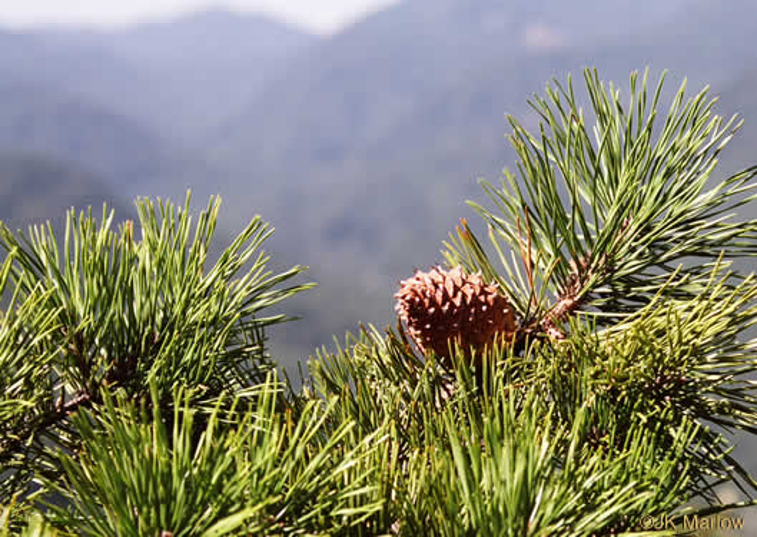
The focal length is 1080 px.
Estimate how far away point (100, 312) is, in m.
0.619
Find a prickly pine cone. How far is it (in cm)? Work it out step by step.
Position in the image: (452, 311)
Endpoints: (395, 297), (514, 324)
Size in pixels = sqrt((514 - 395)^2 + (324 - 297)^2) = 122 px
True size ≈ 7.0 cm
Distance from the camera = focal length * true size / size in pixels = 1080 * 7.0 / 122 = 62.0 cm
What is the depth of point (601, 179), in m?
0.622
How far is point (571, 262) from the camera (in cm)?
62.2
